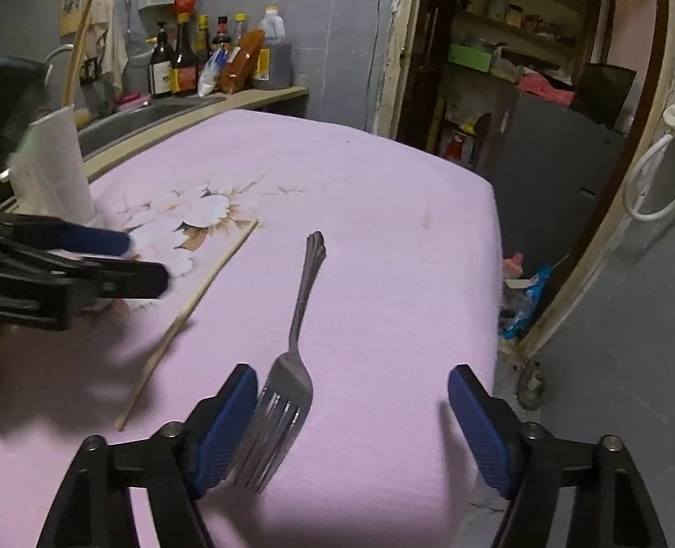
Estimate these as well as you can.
Prompt: Give me the range from the camera to the surface at column 316, row 174.
Response: about 31.2 centimeters

Prompt: Which object has the greater depth, the surface at column 190, row 87 or the surface at column 445, row 277?
Response: the surface at column 190, row 87

Prompt: The surface at column 543, row 111 is how far from the camera?
Response: about 75.7 centimeters

Prompt: Depth ordering question: the surface at column 305, row 437 in front of the surface at column 297, row 177 relative to the camera? Write 1 for yes and 0 for no.
Response: 1

Prompt: dist the surface at column 297, row 177 to the surface at column 543, row 111?
Response: about 98.0 centimeters

Prompt: What's the depth to the surface at column 187, row 57?
Response: about 61.5 centimeters

